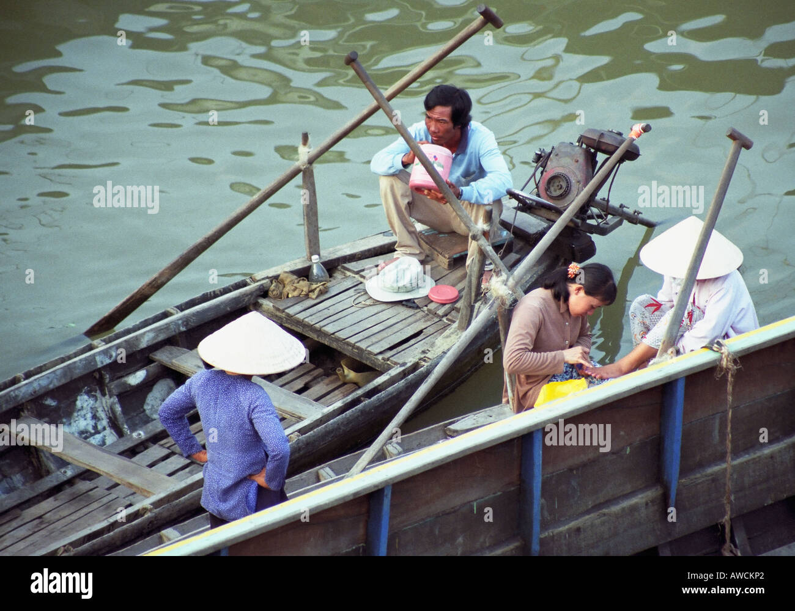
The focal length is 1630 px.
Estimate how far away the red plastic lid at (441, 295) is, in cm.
1085.9
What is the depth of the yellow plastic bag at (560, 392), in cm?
780.1
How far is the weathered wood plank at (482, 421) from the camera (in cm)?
842.2
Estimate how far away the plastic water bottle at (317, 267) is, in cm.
1114.8
